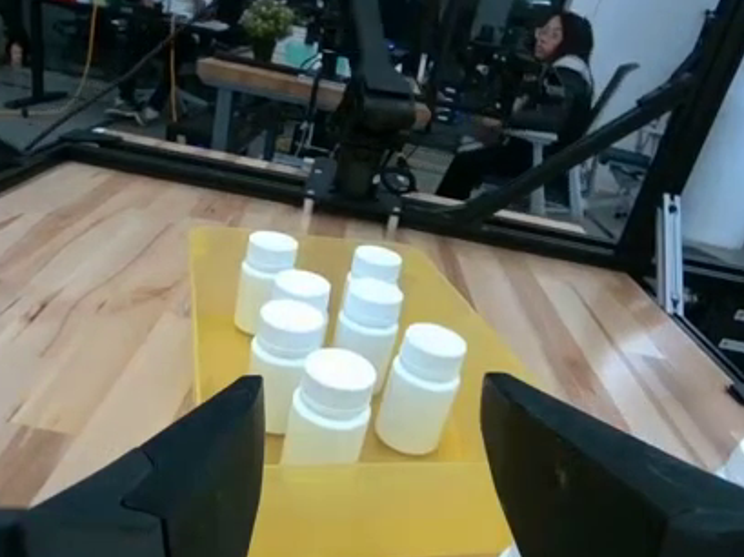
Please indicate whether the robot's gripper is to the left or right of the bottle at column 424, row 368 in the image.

Left

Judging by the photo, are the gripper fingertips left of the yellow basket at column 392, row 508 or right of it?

Left

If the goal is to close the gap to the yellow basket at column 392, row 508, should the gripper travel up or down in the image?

Down

